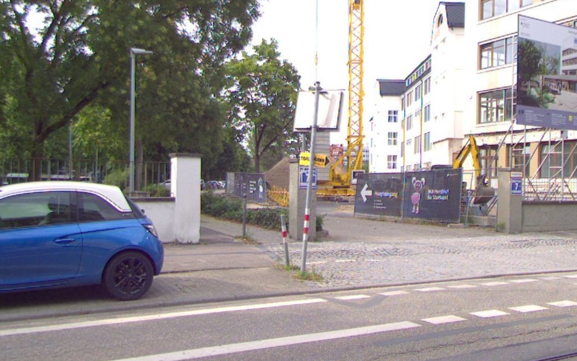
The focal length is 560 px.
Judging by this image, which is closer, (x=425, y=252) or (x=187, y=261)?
(x=187, y=261)

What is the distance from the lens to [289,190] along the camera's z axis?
14.0 meters

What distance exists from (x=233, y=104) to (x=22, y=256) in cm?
3684

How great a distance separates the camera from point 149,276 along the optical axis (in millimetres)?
8544

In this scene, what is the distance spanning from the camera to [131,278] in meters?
8.34

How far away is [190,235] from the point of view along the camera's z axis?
12.6 metres

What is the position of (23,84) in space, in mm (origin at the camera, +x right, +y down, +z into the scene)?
(-8186, -2831, 17691)

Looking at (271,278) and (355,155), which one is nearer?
(271,278)

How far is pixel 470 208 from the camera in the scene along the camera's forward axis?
65.7 feet

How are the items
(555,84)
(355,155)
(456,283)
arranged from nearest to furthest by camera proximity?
(456,283), (555,84), (355,155)

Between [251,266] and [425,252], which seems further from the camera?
[425,252]

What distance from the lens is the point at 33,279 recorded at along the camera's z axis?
688 cm

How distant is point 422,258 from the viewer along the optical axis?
1147 cm

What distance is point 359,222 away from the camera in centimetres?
1865

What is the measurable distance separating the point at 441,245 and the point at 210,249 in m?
5.71

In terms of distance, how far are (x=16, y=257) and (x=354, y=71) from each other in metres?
37.8

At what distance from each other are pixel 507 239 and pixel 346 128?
28.1 metres

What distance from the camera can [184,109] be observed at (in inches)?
738

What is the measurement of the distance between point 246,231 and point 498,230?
795cm

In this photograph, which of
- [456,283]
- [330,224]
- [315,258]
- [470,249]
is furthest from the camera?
[330,224]

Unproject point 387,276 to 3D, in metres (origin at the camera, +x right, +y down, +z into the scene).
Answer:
(1.66, 1.54, 9.32)

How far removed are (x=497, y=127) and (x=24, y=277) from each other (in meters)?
41.5

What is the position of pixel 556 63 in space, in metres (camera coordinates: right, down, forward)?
(9.39, -3.91, 19.43)
